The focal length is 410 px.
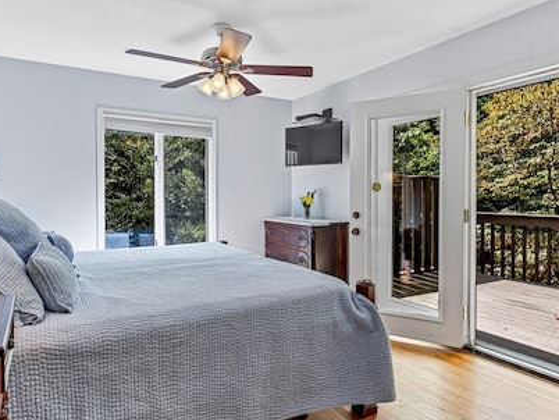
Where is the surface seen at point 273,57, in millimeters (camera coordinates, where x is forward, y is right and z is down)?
(3715, -62, -1389)

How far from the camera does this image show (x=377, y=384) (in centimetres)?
218

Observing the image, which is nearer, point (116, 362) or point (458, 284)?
point (116, 362)

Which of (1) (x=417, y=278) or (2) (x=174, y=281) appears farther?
(1) (x=417, y=278)

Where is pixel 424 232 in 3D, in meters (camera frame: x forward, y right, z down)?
(3.47, 1.20, 0.18)

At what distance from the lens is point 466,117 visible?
3.06m

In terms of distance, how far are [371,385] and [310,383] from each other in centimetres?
39

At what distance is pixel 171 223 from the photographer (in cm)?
463

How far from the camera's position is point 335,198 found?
4.67m

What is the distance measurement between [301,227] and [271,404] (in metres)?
2.62

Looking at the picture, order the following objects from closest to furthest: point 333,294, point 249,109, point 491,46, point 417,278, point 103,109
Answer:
point 333,294 → point 491,46 → point 417,278 → point 103,109 → point 249,109

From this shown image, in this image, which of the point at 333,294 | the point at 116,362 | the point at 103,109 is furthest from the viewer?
the point at 103,109

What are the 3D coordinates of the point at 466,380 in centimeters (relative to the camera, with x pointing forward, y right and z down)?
(269, 118, 108)

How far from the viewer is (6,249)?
5.14ft

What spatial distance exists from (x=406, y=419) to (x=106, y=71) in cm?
395

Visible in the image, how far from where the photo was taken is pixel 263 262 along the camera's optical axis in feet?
8.66

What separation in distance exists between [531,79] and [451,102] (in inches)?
20.4

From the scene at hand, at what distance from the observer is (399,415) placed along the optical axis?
89.7 inches

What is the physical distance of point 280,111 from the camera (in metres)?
5.23

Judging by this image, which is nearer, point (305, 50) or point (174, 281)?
point (174, 281)

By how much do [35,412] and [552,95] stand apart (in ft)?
18.9

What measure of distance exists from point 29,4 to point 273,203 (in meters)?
3.28

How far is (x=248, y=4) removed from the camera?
8.64 feet
